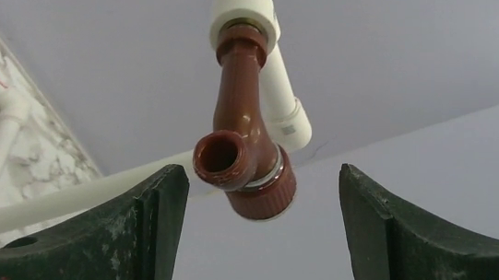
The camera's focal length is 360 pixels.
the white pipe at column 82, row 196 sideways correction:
Left by 179 mm
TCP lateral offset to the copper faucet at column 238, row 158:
Left by 7 mm
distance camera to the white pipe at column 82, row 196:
345 mm
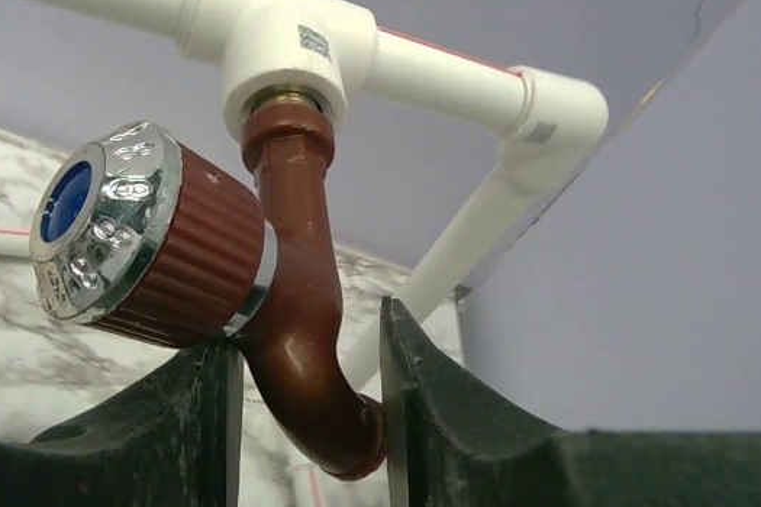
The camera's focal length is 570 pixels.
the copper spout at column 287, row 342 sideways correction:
Left by 4 mm
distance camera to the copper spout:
122 mm
